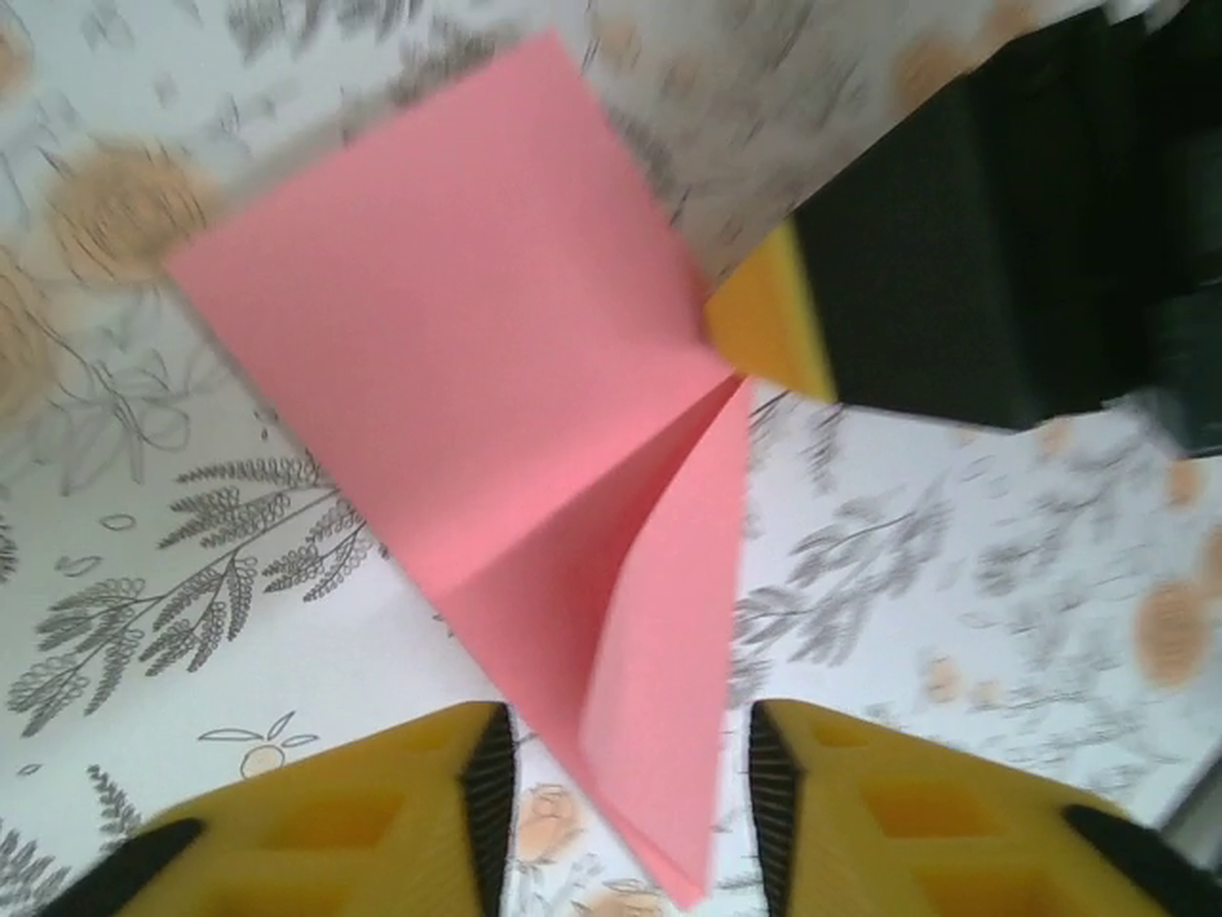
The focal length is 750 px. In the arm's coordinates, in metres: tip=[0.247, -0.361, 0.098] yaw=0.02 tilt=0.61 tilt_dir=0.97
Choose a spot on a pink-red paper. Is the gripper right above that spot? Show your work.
Pink-red paper: at (461, 306)
Spot straight below the gripper: (488, 620)
Gap right in the picture ~ -0.007 m
Gap up in the picture ~ 0.072 m
Picture right, in the arm's axes = (cos(yaw), sin(yaw)) = (cos(0.02), sin(0.02)) = (1.000, 0.020)
Picture up, in the arm's axes = (-sin(yaw), cos(yaw)) = (-0.020, 1.000)
Move = gap right * picture right + gap up * picture up = -0.007 * (1.000, 0.020) + 0.072 * (-0.020, 1.000) = (-0.008, 0.072) m
New position = tip + move = (0.247, -0.361) + (-0.008, 0.072) = (0.239, -0.289) m
Length of the move = sqrt((-0.008)**2 + 0.072**2) = 0.072 m
Lined up (within 0.02 m)? 0.072 >= 0.02, so no
